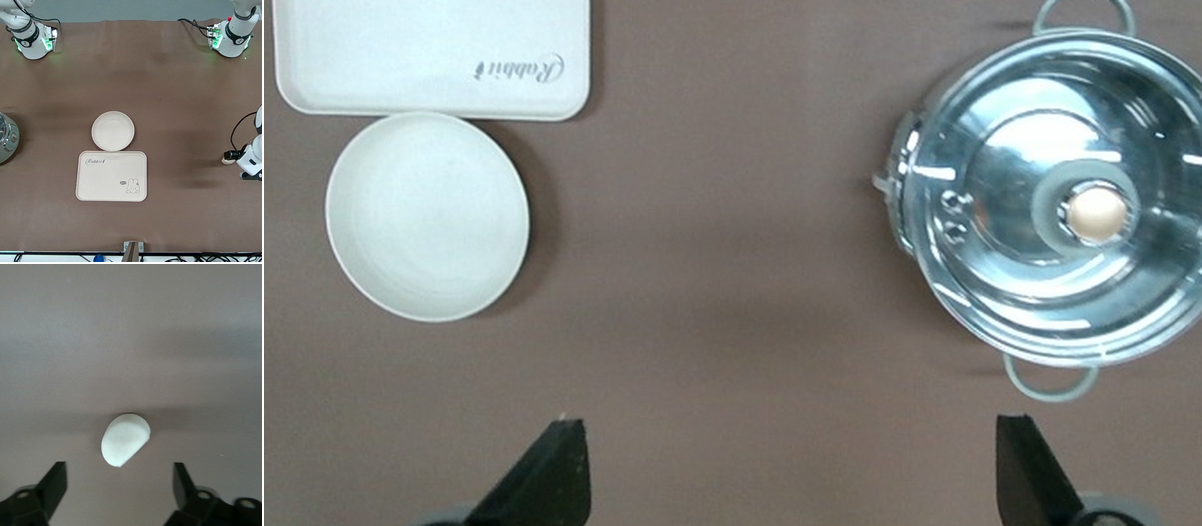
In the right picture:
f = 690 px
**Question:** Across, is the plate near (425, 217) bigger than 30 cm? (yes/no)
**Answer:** no

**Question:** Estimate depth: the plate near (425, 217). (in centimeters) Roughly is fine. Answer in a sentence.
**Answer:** From where the picture was taken, the plate near (425, 217) is about 66 cm away.

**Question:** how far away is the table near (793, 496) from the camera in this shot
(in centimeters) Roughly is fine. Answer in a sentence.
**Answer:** The range from the camera to the table near (793, 496) is 66 cm.

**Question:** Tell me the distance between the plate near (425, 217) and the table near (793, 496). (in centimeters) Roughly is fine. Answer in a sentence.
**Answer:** The actual distance between the plate near (425, 217) and the table near (793, 496) is close to 45 cm.

